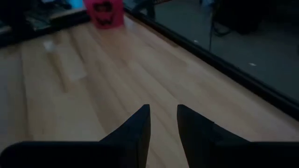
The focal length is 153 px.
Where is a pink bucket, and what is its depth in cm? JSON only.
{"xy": [104, 13], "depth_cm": 48.5}
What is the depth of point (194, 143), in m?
0.07
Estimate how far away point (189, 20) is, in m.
2.36
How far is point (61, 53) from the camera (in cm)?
44.2
